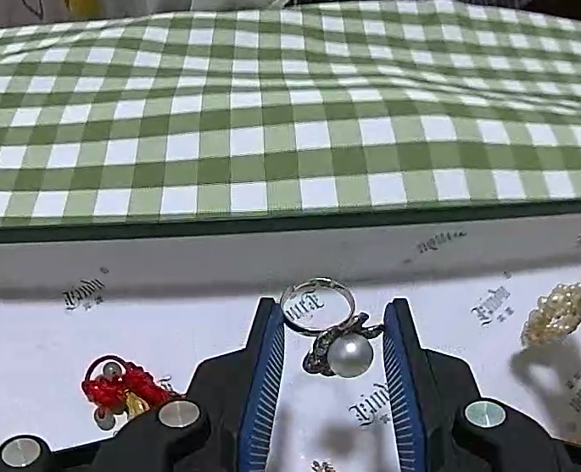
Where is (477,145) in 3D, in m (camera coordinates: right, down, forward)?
(0.085, -0.041, 0.225)

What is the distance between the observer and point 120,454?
0.073m

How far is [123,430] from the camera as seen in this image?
0.258ft

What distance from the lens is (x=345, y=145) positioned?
0.731 ft

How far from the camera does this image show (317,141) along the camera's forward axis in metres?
0.224

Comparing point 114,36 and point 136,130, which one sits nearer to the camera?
point 136,130

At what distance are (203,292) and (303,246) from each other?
3.9 centimetres

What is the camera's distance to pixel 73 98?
249 millimetres

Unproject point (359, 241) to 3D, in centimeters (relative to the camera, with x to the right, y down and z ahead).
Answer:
(2.3, 0.2, 17.3)

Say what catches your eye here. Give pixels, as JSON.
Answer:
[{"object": "pearl ring", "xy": [338, 347]}]

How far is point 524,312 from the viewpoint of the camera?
181mm

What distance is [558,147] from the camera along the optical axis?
0.759 ft

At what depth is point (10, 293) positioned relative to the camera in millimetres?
174

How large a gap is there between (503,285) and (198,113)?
15.4cm

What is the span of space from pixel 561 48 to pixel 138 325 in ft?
1.167

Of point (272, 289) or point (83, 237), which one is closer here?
point (83, 237)

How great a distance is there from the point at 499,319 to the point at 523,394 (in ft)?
0.099

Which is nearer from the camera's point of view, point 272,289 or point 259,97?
point 272,289
